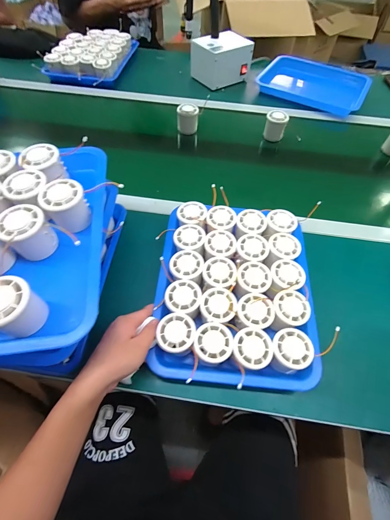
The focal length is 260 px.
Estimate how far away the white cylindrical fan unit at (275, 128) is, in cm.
71.8
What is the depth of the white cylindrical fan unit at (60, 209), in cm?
37.4
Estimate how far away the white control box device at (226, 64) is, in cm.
85.4
